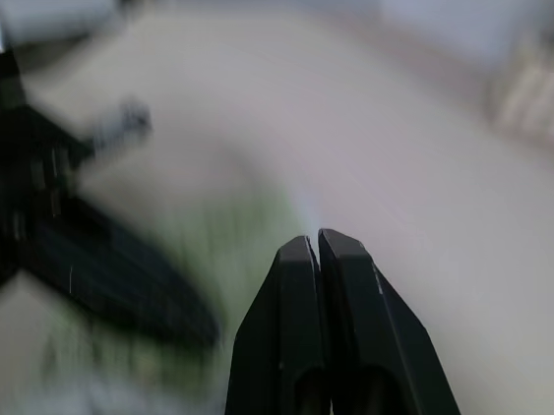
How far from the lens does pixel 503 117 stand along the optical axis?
42.9cm

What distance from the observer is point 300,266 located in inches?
2.95

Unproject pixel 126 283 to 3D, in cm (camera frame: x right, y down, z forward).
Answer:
(-4.5, 2.3, 11.5)

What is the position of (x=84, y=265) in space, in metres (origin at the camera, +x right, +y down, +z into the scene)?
(-0.058, 0.017, 0.115)

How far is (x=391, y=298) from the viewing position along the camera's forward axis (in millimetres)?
68

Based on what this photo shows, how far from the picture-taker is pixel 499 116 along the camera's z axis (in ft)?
1.409

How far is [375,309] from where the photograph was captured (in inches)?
2.54

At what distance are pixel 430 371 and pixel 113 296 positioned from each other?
0.089 metres

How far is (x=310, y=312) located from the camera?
0.065 m

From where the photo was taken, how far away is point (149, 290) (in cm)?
11.7

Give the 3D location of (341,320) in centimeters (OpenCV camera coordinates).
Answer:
(1.1, 1.9, 6.5)

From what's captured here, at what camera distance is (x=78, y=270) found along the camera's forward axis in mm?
114

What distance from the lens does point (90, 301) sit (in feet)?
0.366
